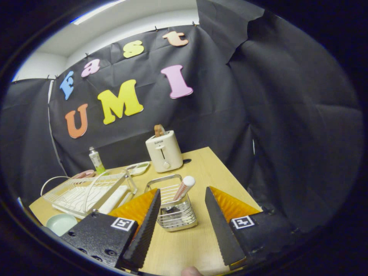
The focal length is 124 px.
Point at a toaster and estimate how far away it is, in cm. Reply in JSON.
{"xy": [164, 151], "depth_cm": 47.8}
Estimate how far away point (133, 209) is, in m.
0.091
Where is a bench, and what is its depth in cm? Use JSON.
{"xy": [203, 168], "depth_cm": 42.3}
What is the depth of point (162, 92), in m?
0.770
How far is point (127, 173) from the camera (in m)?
0.369
